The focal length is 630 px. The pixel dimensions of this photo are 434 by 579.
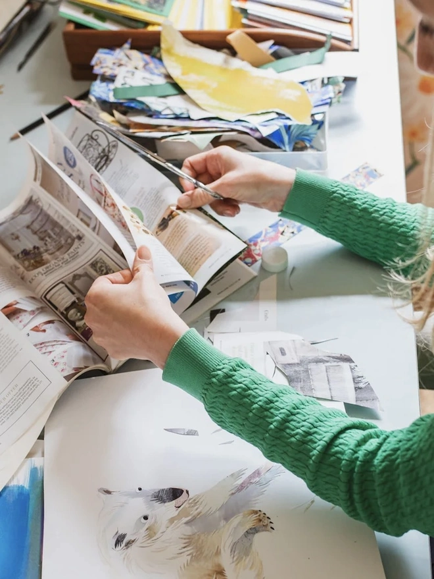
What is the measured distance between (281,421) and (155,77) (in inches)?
26.4

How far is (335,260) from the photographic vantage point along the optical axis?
85 centimetres

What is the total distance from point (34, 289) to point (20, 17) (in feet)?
2.29

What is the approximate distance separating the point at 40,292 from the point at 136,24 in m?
0.59

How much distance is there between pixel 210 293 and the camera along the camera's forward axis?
822 mm

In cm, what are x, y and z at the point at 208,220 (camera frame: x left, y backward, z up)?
(1, -85, 9)

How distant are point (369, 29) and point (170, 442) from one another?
2.96 feet

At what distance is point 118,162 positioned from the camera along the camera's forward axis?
92 cm

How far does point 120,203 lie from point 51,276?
13cm

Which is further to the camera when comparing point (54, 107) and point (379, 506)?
point (54, 107)

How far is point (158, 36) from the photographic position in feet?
3.60

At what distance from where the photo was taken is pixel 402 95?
58.7 inches

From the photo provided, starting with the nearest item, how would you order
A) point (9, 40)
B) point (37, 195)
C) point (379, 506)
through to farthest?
point (379, 506), point (37, 195), point (9, 40)

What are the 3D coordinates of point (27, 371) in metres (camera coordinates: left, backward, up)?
(0.21, -0.72, -0.09)

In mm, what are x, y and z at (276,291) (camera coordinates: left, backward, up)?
(-77, -821, -3)

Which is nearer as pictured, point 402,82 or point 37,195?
point 37,195

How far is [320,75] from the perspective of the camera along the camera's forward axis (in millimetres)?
1044

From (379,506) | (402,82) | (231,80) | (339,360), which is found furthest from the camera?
(402,82)

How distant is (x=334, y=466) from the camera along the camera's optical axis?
579 millimetres

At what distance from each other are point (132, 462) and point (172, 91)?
0.62 metres

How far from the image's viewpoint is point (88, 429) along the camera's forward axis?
2.27 ft

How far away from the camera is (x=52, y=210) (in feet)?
2.79

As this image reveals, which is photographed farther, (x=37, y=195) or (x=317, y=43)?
(x=317, y=43)
